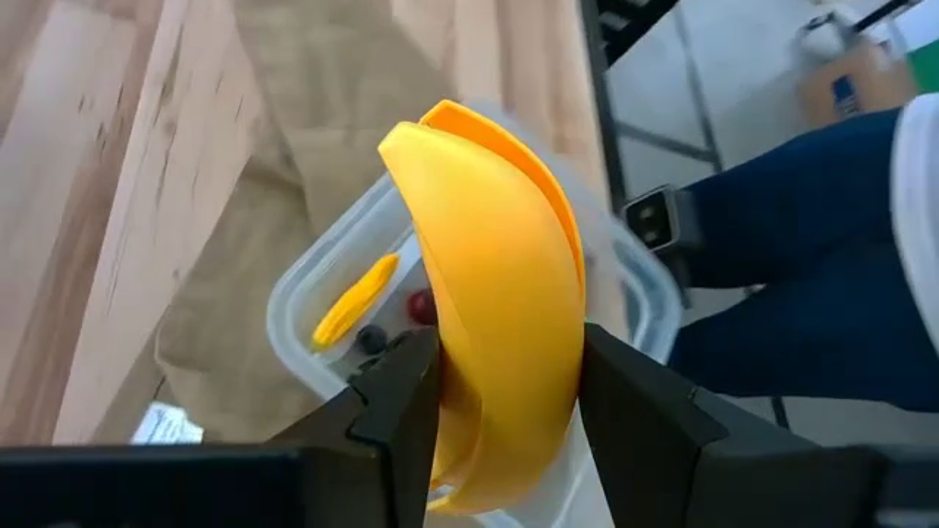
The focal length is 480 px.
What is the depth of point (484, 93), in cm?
36.2
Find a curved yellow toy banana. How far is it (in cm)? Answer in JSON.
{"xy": [480, 189], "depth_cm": 8.7}
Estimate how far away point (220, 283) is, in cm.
23.2
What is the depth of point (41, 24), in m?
0.235
